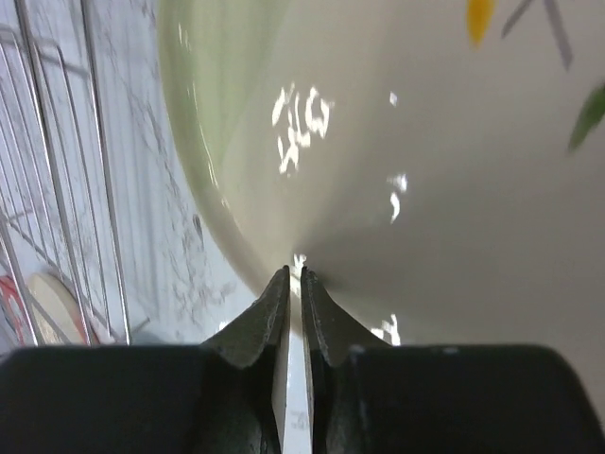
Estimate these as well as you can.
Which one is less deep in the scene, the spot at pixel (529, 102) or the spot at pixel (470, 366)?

The closer one is the spot at pixel (470, 366).

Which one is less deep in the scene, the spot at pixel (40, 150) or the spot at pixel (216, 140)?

The closer one is the spot at pixel (216, 140).

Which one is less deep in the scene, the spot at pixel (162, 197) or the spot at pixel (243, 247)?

The closer one is the spot at pixel (243, 247).

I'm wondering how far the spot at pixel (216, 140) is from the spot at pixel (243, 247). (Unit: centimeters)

Somewhere around 5.2 centimeters.

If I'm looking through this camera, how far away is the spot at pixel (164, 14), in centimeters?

Estimated at 15.3 centimeters.

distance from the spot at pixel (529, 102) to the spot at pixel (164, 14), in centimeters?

That's roughly 14.2 centimeters.

